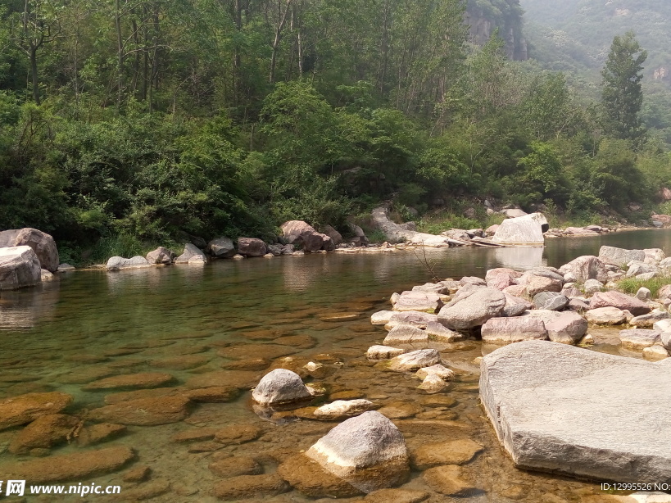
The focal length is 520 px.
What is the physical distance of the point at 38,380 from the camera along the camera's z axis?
596 centimetres

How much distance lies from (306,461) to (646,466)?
7.69ft

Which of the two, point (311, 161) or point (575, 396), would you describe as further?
point (311, 161)

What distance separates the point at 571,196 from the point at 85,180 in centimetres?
3851

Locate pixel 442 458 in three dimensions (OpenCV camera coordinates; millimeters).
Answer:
(829, 1594, 3984)

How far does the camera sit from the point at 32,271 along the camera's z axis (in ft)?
46.2

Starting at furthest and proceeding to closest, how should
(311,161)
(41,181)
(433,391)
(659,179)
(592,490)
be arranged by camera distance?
(659,179), (311,161), (41,181), (433,391), (592,490)

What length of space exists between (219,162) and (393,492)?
2083 cm

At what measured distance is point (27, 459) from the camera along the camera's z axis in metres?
4.03

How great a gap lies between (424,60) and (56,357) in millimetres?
43188

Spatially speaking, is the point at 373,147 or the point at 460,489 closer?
the point at 460,489

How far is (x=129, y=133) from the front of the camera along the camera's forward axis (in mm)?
22090

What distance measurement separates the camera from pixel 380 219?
31.0 metres

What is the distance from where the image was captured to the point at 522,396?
168 inches

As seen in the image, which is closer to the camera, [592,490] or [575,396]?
[592,490]

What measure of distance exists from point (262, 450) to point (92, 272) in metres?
14.5

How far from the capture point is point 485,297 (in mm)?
8228

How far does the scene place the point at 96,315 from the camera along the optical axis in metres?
9.74

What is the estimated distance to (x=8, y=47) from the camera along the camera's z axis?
26765 millimetres

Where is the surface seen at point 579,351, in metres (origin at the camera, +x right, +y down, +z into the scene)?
(2.42, 0.99, 5.05)

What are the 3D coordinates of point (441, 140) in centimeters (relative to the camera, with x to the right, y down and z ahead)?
(801, -839, 3911)

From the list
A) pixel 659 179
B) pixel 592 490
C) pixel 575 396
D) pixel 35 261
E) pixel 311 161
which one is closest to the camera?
pixel 592 490

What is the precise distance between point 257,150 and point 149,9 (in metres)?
8.74
